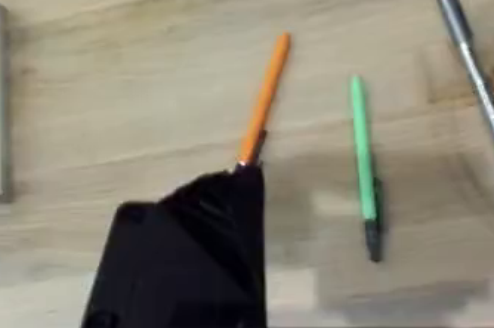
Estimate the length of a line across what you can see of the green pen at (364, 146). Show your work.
Real size ≈ 14.6 cm
Edge pixels: (358, 75), (375, 262)
Size in the image = √((375 − 358)² + (262 − 75)²) = 188 px
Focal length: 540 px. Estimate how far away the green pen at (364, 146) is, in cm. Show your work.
Depth = focal length × real size / size in the image = 540 × 14.6 / 188 = 41.9 cm
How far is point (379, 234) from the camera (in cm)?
41.6
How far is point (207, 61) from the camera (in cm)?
45.6
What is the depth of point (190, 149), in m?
0.450
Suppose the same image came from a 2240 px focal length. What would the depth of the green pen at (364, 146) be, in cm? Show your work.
Depth = focal length × real size / size in the image = 2240 × 14.6 / 188 = 174.0 cm
